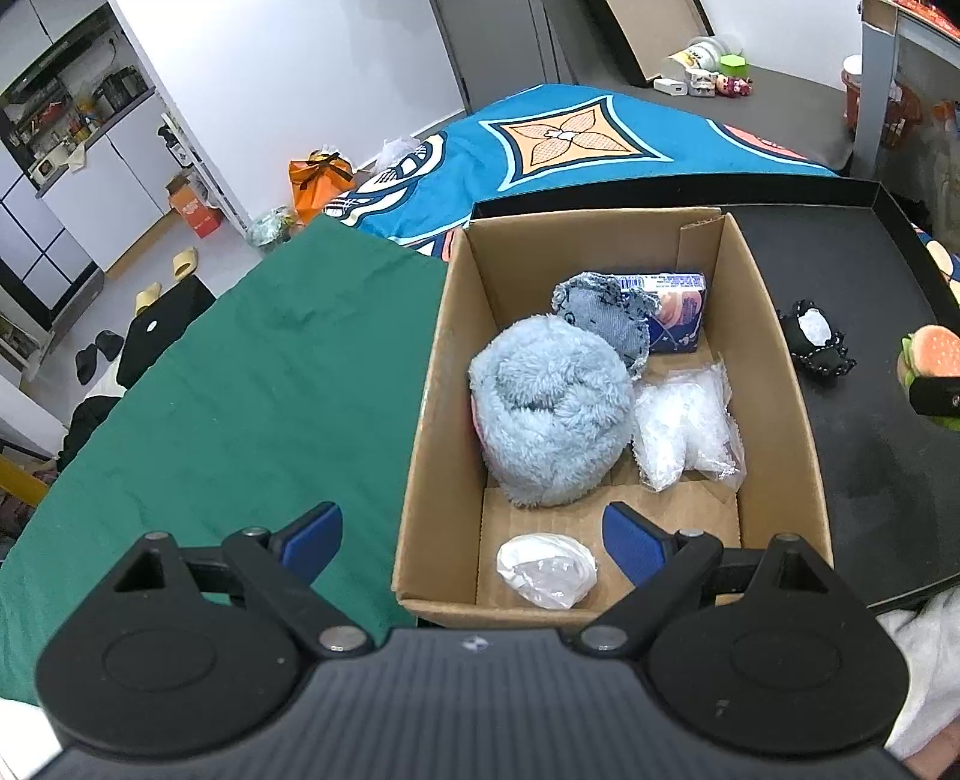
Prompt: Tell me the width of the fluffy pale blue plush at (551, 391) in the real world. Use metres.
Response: Somewhere near 0.068 metres.

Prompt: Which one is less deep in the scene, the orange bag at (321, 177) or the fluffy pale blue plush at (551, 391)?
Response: The fluffy pale blue plush, by the look of it.

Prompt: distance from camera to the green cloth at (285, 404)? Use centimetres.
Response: The depth is 33.1 centimetres.

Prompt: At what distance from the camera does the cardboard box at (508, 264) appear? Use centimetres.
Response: The camera is 24.0 centimetres from the cardboard box at (508, 264).

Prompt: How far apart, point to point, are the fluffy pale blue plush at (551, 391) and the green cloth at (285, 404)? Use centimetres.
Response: Close to 23.1 centimetres.

